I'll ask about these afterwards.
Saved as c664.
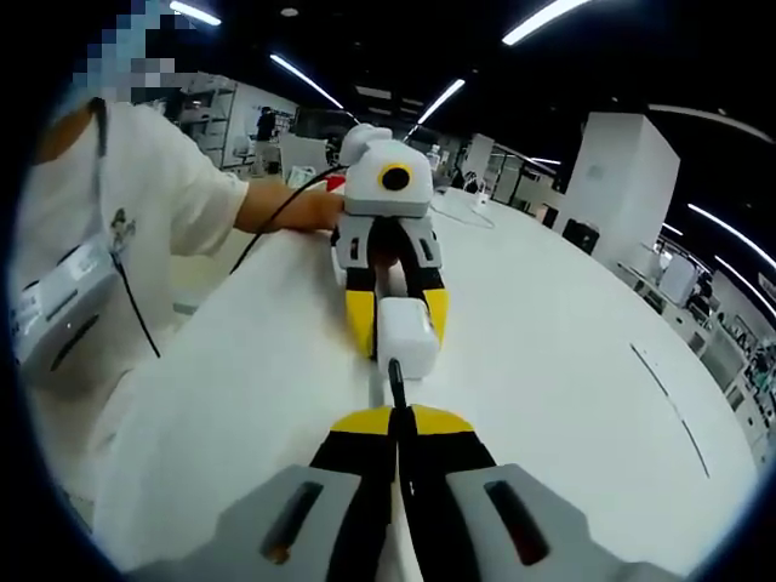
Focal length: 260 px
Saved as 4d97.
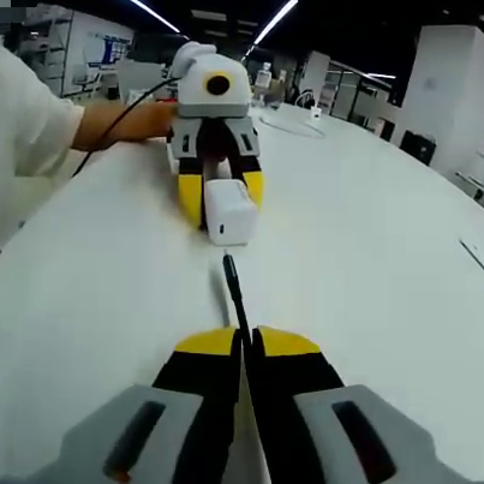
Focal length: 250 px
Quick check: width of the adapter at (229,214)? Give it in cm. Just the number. 3.8
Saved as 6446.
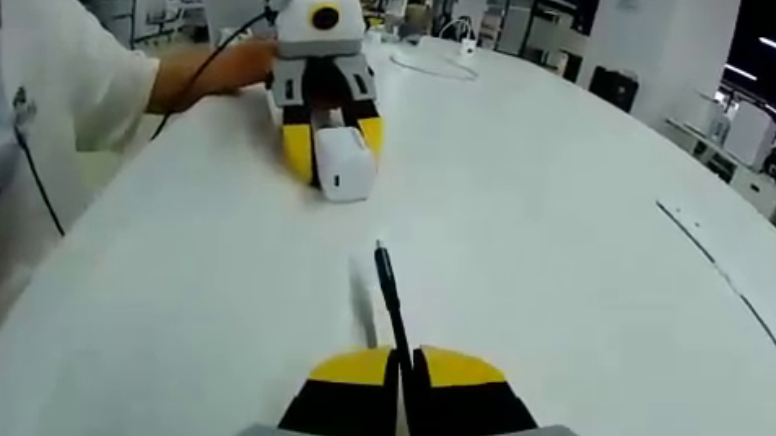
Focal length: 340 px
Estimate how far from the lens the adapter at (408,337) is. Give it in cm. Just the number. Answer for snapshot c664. 15.5
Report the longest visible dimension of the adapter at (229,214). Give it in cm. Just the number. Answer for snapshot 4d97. 5.6
